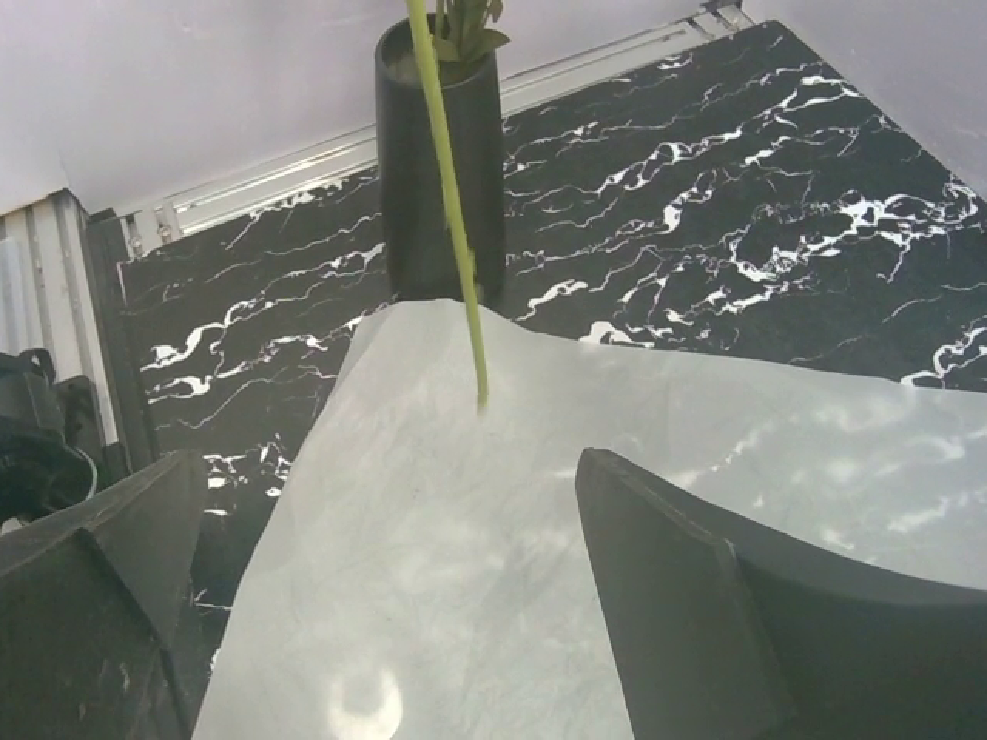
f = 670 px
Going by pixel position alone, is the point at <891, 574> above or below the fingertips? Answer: The point at <891, 574> appears below the fingertips in the photo.
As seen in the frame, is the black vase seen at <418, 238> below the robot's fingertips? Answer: No.
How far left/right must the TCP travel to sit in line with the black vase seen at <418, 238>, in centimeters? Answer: Looks like 2.0cm to the right.
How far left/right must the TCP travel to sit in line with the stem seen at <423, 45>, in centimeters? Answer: Looks like 1.9cm to the right.
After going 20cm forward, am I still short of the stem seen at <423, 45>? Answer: yes
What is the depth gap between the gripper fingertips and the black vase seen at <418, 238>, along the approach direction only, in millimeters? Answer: 305mm along the approach axis.
